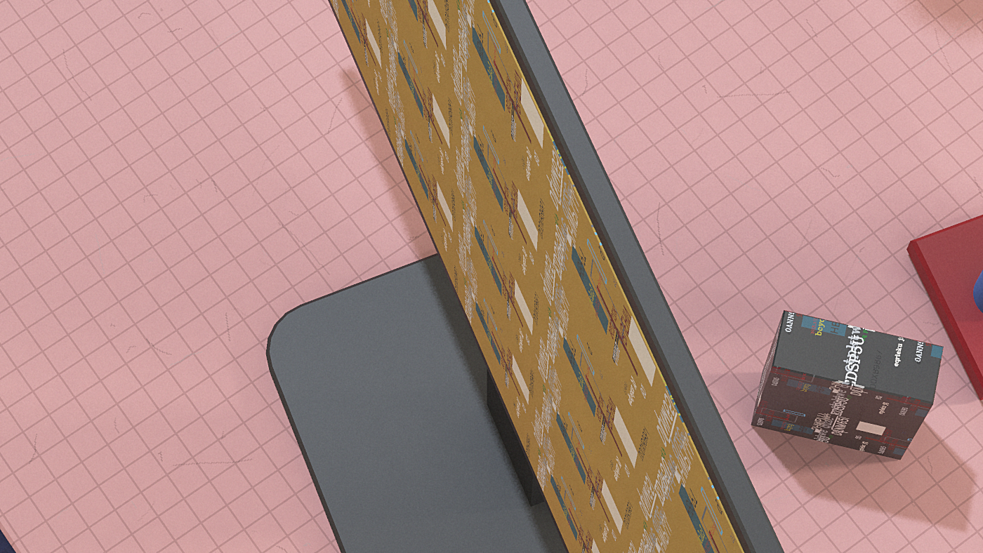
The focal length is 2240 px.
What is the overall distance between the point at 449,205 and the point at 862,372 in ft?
0.76

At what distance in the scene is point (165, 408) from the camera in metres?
1.08

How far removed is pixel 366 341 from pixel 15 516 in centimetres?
18.7

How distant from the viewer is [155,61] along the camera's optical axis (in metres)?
1.15

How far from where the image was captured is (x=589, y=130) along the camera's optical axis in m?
1.14

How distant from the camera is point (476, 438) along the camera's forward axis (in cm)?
106.8

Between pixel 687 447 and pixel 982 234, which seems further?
pixel 982 234

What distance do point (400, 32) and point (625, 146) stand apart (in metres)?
0.32

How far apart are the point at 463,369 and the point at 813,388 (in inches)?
6.81

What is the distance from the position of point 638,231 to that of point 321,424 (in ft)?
0.61

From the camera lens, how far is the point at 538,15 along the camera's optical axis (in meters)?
1.16

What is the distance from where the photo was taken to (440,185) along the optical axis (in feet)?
2.88

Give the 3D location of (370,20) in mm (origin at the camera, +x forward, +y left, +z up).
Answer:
(898, 49, 103)

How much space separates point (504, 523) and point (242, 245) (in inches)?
7.70

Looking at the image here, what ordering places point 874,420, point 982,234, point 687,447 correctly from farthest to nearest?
point 982,234 → point 874,420 → point 687,447

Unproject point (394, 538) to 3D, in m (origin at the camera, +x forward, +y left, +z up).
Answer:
(1.049, 0.046, -0.123)

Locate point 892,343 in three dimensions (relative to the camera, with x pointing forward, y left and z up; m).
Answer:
(1.005, -0.180, -0.030)

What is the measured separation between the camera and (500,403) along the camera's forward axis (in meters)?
1.02

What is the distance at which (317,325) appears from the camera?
1.09 metres

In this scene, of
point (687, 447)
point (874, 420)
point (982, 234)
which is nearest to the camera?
point (687, 447)

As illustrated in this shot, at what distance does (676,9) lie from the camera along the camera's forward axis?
1164 mm

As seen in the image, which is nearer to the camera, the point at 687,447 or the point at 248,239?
the point at 687,447
